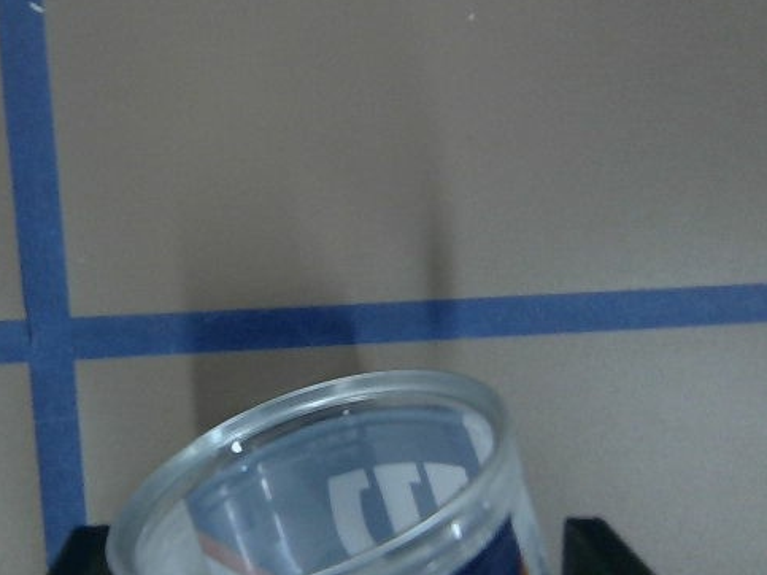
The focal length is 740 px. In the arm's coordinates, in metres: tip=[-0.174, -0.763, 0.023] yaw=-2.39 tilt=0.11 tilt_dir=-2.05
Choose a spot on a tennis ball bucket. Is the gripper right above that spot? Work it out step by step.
Tennis ball bucket: pixel (350, 515)
Going straight down, the gripper lands at: (332, 538)
Gap right in the image: about 0.003 m
Gap up in the image: about 0.005 m
Image right, in the arm's axes = (cos(yaw), sin(yaw)) = (cos(-2.39), sin(-2.39)) = (-0.731, -0.683)
Image up, in the arm's axes = (-sin(yaw), cos(yaw)) = (0.683, -0.731)
Move = gap right * image right + gap up * image up = 0.003 * (-0.731, -0.683) + 0.005 * (0.683, -0.731) = (0.001, -0.006) m
Goal = tip + move = (-0.174, -0.763) + (0.001, -0.006) = (-0.173, -0.769) m
Length of the move = sqrt(0.001^2 + (-0.006)^2) = 0.006 m
Lined up (within 0.02 m)? 0.006 < 0.02, so yes
